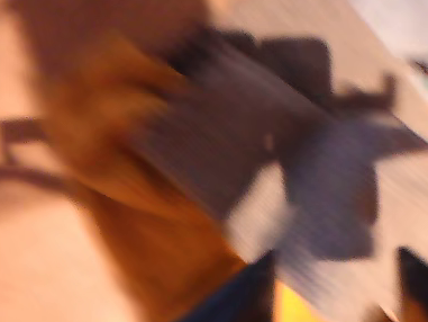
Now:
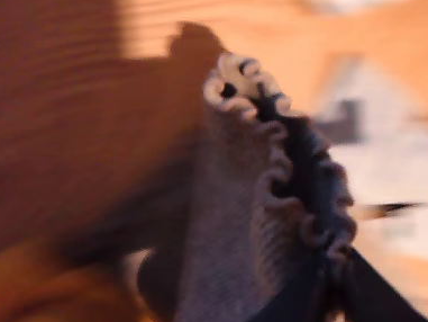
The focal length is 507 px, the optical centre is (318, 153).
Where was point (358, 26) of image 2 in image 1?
out of view
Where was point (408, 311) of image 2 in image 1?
on the gripper
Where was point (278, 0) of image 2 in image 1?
out of view
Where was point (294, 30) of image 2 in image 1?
out of view
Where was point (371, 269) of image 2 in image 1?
on the gripper
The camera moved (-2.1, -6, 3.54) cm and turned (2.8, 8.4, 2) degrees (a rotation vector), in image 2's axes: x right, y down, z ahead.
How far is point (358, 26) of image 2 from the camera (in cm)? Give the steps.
In image 1: out of view, so can't triangulate
Estimated depth: about 23.9 cm
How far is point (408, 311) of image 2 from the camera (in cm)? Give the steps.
In image 1: it moves with the camera, so can't triangulate
Estimated depth: about 9.6 cm
